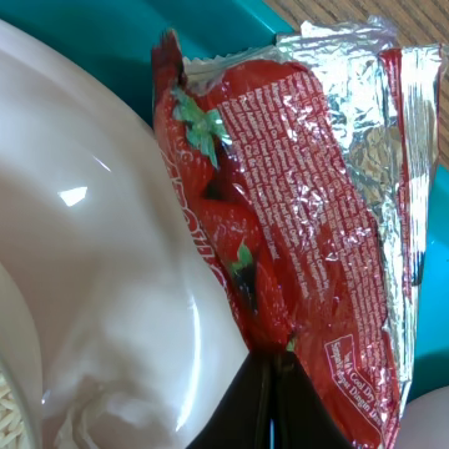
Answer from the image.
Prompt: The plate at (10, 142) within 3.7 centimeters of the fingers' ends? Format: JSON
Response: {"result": false}

